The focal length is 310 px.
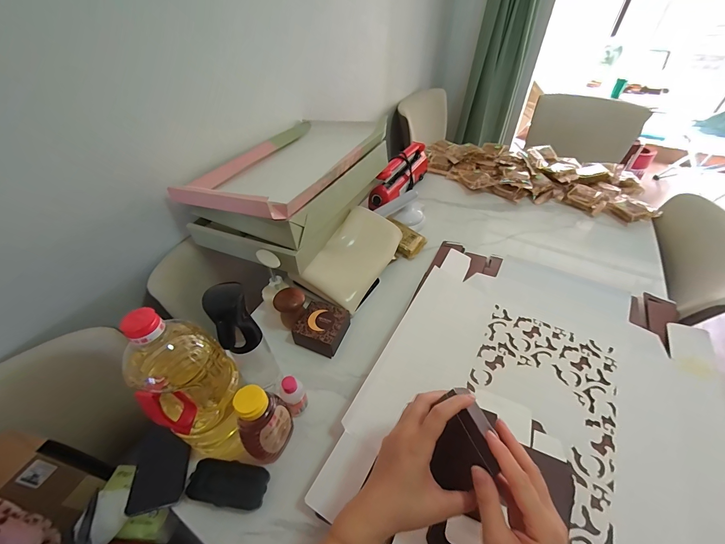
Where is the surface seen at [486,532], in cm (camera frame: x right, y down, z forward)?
(11.0, 23.1, 27.5)

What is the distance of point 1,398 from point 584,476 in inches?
36.15

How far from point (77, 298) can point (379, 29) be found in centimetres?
120.4

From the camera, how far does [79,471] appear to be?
51.9cm

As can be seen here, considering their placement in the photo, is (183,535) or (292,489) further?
(183,535)

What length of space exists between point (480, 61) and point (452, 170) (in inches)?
34.26

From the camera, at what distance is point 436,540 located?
0.38 metres

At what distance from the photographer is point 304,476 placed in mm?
469

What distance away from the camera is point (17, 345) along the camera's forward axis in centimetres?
52.1

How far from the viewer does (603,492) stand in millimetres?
419

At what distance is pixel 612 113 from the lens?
1.30 m

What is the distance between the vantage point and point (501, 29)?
1433mm

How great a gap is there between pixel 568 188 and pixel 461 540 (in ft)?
3.20

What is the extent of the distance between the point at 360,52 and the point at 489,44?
80.0 centimetres

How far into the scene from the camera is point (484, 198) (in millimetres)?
974

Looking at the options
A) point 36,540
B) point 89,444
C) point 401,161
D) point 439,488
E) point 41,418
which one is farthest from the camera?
point 401,161

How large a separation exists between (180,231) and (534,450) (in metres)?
0.79

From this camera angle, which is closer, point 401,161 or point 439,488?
point 439,488

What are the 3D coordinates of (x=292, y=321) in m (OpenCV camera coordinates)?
(-0.139, 0.100, 0.619)

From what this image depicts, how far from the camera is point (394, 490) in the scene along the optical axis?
30.6cm

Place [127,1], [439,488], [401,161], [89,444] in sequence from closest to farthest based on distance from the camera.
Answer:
[439,488] < [127,1] < [89,444] < [401,161]

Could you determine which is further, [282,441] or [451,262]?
[451,262]

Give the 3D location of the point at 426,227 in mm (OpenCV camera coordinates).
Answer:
(181, -125, 873)
